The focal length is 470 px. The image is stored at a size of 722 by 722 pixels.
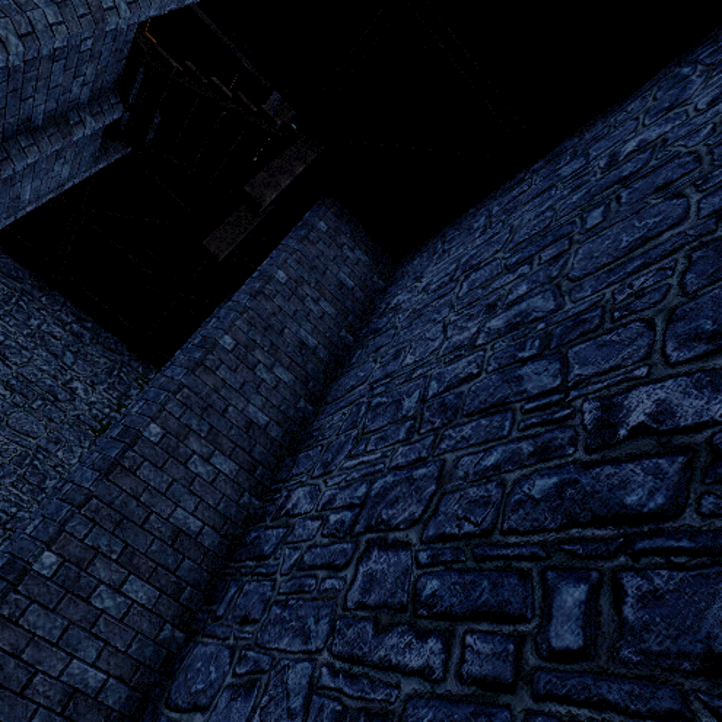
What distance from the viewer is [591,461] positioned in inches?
99.4

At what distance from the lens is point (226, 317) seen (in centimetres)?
624

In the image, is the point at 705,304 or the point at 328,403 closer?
the point at 705,304

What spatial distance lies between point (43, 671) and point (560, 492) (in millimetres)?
4399

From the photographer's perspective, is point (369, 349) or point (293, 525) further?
point (369, 349)

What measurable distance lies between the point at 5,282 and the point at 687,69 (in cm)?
1658

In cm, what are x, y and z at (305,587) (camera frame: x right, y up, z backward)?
(-44, -177, -368)

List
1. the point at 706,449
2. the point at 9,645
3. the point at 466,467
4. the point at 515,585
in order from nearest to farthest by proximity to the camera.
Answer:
the point at 706,449, the point at 515,585, the point at 466,467, the point at 9,645

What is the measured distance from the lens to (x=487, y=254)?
18.6ft

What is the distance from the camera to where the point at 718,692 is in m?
1.56

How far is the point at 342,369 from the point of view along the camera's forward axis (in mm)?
6820

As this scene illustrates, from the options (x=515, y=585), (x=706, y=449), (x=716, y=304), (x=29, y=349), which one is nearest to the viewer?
(x=706, y=449)

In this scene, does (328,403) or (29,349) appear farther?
(29,349)

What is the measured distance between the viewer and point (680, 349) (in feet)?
8.54

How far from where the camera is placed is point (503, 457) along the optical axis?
9.96 ft

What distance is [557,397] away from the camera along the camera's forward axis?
3048 mm

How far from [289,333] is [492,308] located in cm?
313

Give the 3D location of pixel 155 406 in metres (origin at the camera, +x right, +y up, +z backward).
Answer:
(-2.34, -0.51, -5.21)

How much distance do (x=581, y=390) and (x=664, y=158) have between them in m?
2.60

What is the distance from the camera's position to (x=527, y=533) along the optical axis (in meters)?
2.51

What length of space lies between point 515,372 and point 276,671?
107 inches

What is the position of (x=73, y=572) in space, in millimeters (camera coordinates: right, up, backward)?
(-2638, -1935, -4205)

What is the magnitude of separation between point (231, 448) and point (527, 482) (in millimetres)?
3792
